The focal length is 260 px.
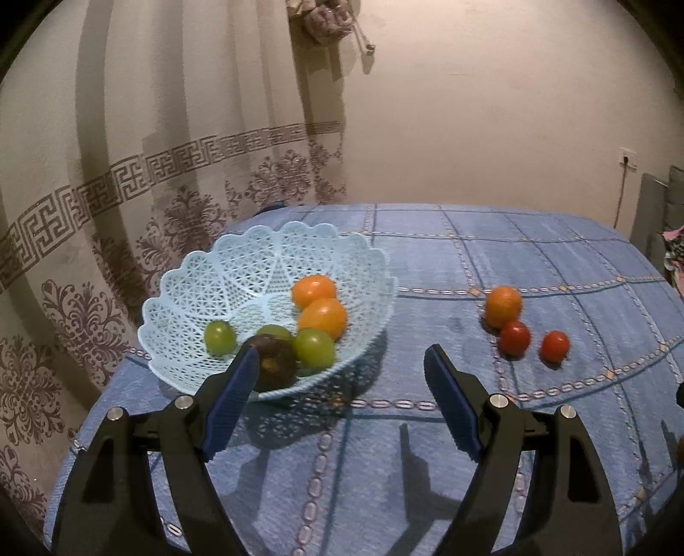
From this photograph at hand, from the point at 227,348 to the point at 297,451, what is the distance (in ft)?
0.345

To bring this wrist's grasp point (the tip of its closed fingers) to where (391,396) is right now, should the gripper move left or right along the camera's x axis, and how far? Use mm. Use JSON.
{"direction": "right", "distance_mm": 37}

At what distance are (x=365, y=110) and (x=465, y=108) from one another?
16.51 inches

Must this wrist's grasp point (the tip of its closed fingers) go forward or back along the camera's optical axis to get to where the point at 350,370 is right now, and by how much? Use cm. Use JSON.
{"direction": "forward", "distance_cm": 5.9}

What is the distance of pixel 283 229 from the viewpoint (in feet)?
0.948

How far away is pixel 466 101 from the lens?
798 millimetres

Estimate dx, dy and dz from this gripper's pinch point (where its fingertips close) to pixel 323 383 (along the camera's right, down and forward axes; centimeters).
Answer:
(-1.1, 4.1, 5.1)

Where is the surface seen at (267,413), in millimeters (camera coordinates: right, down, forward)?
(-50, 94, 164)

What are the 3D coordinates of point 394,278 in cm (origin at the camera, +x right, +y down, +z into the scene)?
(4.1, -0.1, 19.3)

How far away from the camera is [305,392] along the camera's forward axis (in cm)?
17.6

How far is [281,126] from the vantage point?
59.7 cm

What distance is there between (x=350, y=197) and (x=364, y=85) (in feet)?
1.688

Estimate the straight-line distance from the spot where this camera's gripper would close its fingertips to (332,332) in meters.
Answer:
0.070

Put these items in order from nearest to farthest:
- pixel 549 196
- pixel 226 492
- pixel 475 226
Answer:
pixel 226 492 → pixel 475 226 → pixel 549 196

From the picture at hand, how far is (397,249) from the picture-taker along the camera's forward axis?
12.97 inches

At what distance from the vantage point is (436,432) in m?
0.141

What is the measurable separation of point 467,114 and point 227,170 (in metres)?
0.944

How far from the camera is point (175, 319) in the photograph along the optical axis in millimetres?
208

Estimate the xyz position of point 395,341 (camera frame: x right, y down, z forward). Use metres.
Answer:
(0.047, 0.051, 0.211)

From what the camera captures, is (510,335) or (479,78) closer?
(510,335)

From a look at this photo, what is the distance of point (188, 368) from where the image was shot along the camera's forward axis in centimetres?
17.1

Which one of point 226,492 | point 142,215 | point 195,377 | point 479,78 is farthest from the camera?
point 479,78

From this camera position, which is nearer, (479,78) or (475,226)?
(475,226)

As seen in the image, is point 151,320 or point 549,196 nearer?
point 151,320

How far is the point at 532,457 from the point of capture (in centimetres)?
10.6

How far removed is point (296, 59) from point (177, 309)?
3.412 feet

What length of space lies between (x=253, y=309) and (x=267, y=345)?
0.108 m
